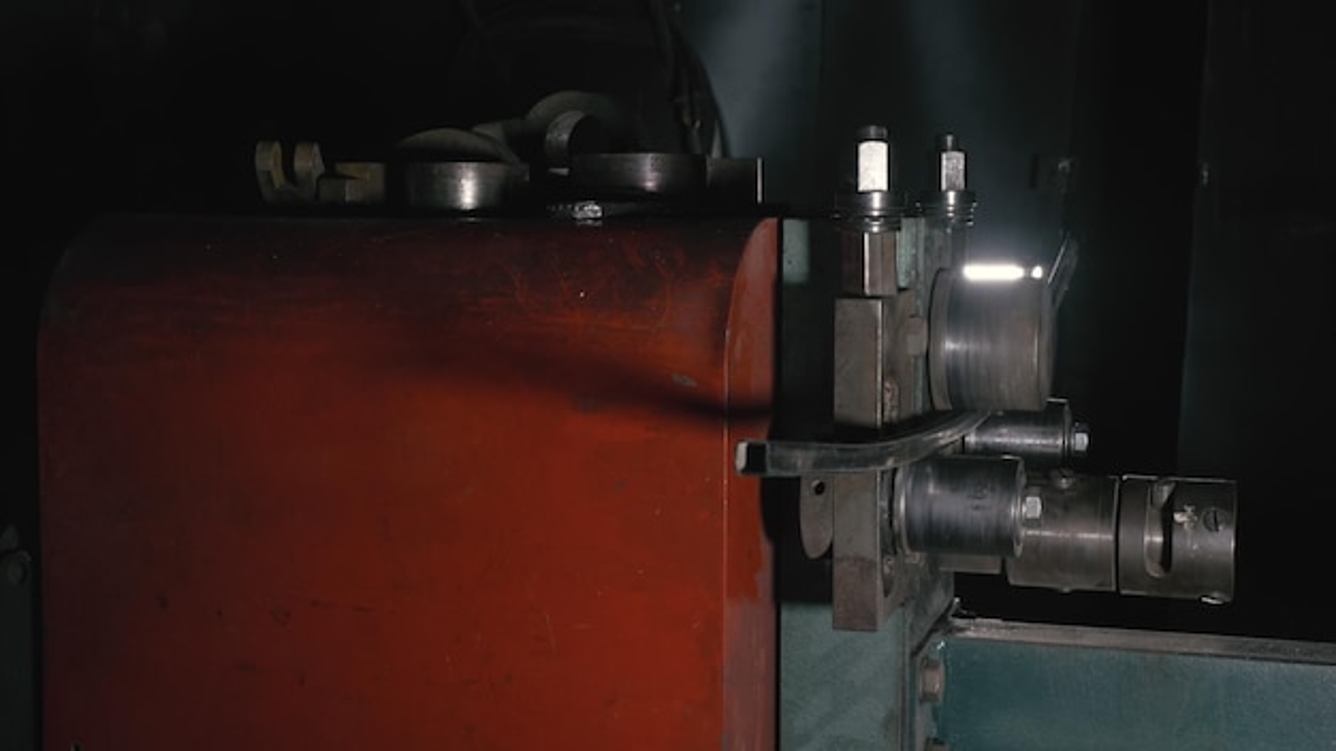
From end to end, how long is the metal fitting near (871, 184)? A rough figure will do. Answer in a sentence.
I'd say 0.1 m.
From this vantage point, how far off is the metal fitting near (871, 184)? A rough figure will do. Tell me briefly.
Approximately 2.4 m.
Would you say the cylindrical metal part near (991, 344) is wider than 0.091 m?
Yes
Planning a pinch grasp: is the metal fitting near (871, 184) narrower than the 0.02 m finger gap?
No
